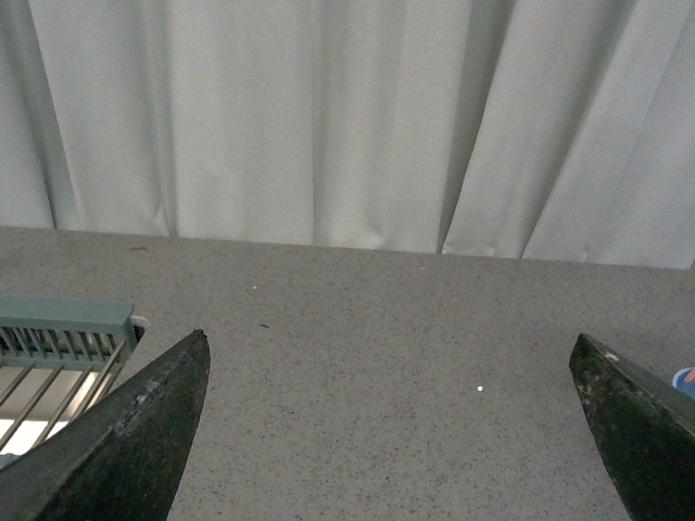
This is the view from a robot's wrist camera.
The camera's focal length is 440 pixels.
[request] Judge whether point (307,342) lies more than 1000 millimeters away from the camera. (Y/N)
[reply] N
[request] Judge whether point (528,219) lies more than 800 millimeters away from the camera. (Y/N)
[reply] N
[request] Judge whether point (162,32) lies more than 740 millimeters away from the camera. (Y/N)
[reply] N
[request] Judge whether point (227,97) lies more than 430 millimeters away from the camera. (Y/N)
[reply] Y
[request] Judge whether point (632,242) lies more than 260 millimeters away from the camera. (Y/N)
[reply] Y
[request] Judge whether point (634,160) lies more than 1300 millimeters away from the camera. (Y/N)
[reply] N
